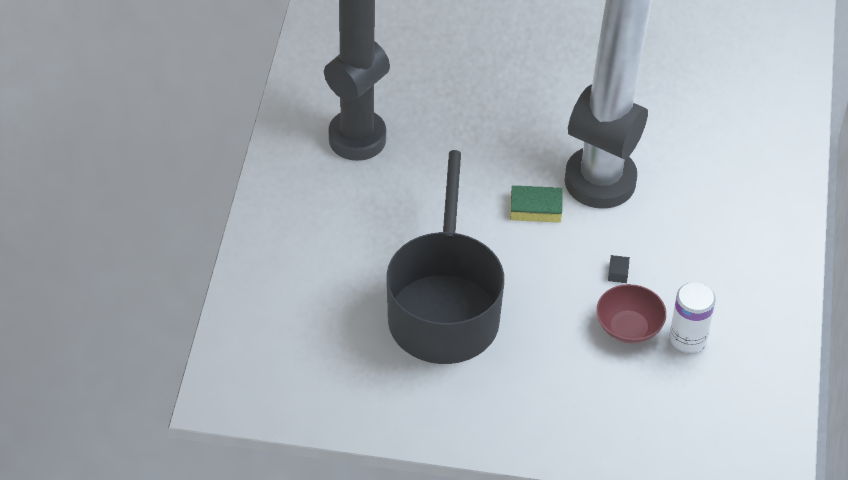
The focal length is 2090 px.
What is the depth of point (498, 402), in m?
3.51
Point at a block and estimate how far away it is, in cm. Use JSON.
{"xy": [618, 269], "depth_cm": 367.2}
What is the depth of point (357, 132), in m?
3.82
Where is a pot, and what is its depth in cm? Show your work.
Location: (445, 289)
Opposite edges: (391, 258), (495, 255)
Size in the image = sqrt((495 - 391)^2 + (258 - 255)^2) = 104 px
True size ≈ 17.8 cm
Depth = focal length * true size / size in the image = 2090 * 17.8 / 104 = 357.7 cm
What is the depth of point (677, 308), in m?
3.52
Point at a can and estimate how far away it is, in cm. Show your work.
Location: (692, 317)
Opposite edges: (673, 314), (710, 321)
Size in the image = sqrt((710 - 673)^2 + (321 - 314)^2) = 38 px
True size ≈ 6.2 cm
Depth = focal length * true size / size in the image = 2090 * 6.2 / 38 = 341.0 cm
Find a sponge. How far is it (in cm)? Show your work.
Location: (536, 204)
Opposite edges: (511, 202), (561, 205)
Size in the image = sqrt((561 - 511)^2 + (205 - 202)^2) = 50 px
True size ≈ 9.0 cm
Depth = focal length * true size / size in the image = 2090 * 9.0 / 50 = 376.2 cm
